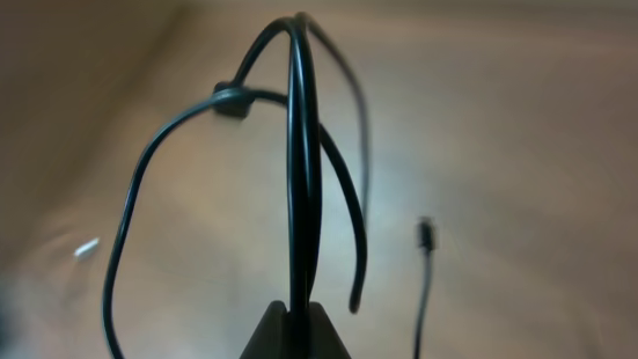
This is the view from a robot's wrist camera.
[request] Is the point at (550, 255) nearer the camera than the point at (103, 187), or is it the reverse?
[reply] the point at (550, 255)
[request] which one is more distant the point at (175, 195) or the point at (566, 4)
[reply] the point at (175, 195)
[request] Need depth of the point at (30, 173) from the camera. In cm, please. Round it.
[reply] about 80 cm
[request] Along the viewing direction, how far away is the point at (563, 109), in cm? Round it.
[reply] about 34 cm
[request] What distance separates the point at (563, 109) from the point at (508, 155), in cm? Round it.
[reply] about 6 cm
